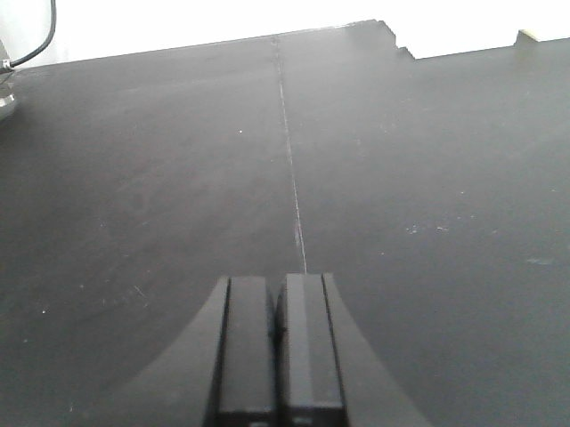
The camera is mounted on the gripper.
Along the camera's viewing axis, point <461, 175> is 36 centimeters out.
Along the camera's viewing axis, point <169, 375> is 7 centimeters out.
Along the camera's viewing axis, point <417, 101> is 48 centimeters out.
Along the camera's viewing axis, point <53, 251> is 35 centimeters out.
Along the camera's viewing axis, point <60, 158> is 48 centimeters out.
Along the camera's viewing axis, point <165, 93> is 60 centimeters out.
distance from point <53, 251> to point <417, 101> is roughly 38 centimeters
